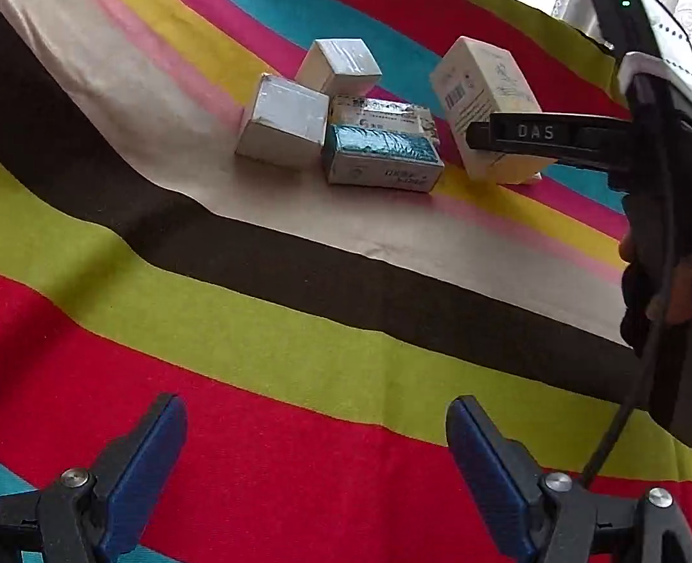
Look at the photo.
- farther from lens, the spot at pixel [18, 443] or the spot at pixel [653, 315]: The spot at pixel [653, 315].
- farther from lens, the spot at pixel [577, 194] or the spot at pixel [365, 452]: The spot at pixel [577, 194].
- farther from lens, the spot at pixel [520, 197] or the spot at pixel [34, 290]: The spot at pixel [520, 197].
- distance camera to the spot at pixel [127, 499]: 6.6 centimeters.
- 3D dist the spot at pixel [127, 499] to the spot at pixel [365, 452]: 8.5 centimeters.
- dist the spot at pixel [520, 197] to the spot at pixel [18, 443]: 33.9 centimeters.
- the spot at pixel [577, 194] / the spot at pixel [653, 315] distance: 20.6 centimeters.
